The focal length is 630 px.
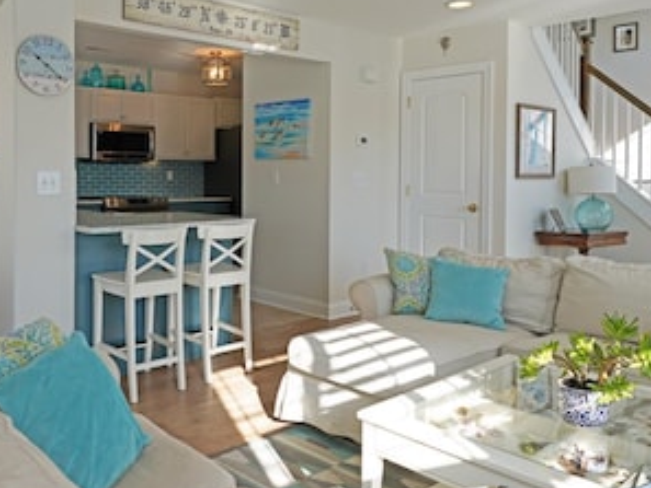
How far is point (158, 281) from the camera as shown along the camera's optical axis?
3518 millimetres

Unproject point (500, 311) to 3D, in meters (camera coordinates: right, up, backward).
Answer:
(0.89, -0.33, -3.43)

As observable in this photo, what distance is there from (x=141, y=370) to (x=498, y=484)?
2.55 metres

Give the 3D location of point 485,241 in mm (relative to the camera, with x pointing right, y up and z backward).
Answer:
(1243, 42, -5168)

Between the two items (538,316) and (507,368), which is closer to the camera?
(507,368)

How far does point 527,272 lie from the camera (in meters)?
3.51

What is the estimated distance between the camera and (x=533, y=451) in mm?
1993

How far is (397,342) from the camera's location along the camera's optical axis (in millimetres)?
3014

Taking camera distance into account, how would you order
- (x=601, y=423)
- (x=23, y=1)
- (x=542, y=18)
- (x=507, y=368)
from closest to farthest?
(x=601, y=423), (x=507, y=368), (x=23, y=1), (x=542, y=18)

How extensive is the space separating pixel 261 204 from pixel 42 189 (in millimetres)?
2669

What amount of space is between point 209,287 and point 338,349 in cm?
106

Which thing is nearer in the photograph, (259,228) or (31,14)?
(31,14)

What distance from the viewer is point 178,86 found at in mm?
7240

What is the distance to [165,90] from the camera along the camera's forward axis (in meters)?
7.13

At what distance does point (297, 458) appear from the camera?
281cm

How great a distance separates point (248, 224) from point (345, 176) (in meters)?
1.65

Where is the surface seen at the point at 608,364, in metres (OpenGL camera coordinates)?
(0.87, -0.36, -2.11)

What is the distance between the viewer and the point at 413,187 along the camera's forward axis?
5.63 metres

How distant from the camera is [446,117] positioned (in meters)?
5.33

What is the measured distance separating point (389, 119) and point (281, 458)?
11.6 feet

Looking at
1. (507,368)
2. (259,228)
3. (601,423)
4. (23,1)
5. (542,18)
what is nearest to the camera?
(601,423)

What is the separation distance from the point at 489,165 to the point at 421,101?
0.86m

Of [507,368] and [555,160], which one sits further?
[555,160]
